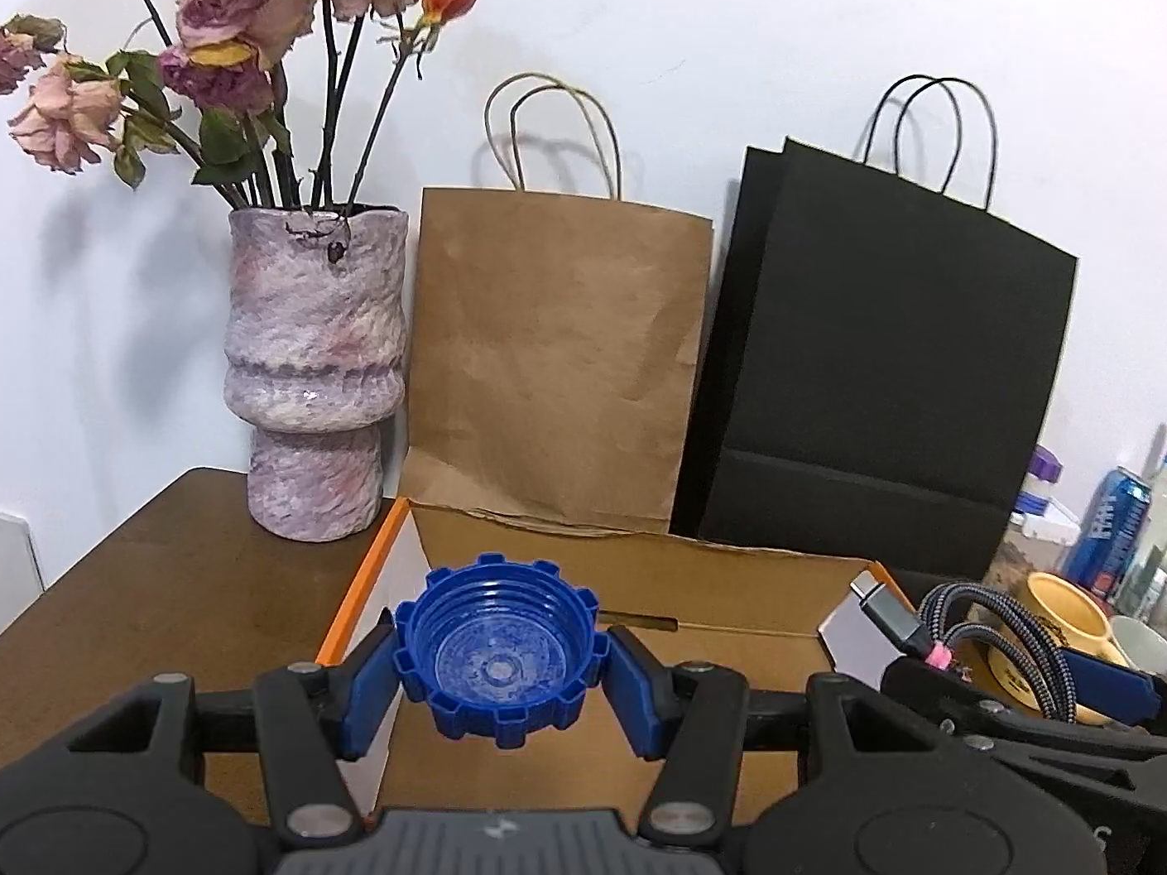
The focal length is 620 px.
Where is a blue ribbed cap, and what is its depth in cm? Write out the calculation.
Location: (499, 661)
Opposite edges: (402, 688), (598, 610)
Size in pixels = √((598 - 402)² + (688 - 610)²) = 211 px
True size ≈ 5.0 cm
Depth = focal length · true size / size in pixels = 620 · 5.0 / 211 = 14.7 cm
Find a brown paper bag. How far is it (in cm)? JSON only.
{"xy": [549, 358], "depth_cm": 41.3}
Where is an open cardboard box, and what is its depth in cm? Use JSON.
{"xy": [714, 574], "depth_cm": 38.8}
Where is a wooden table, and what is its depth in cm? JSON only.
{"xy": [176, 590], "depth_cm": 37.5}
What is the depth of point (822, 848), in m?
0.05
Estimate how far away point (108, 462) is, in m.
0.59
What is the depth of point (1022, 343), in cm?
30.3
